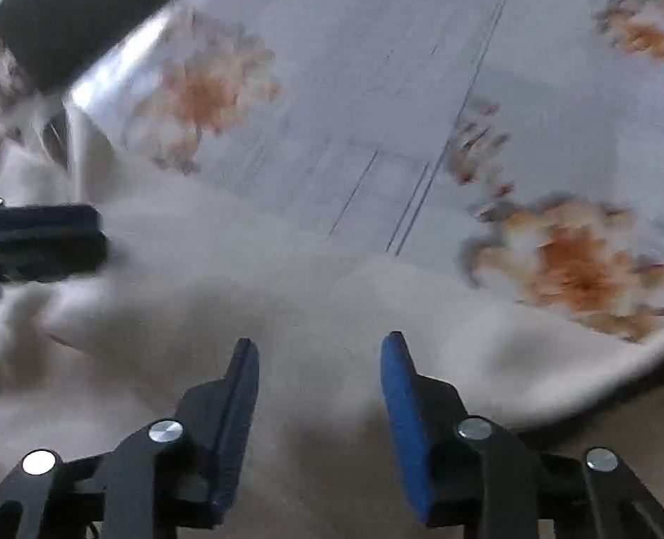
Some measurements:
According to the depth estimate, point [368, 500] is 13.9 cm from the camera.
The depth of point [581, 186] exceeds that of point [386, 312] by 3.8 cm.
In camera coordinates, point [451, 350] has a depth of 15.5 cm.
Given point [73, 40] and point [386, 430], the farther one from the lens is point [73, 40].
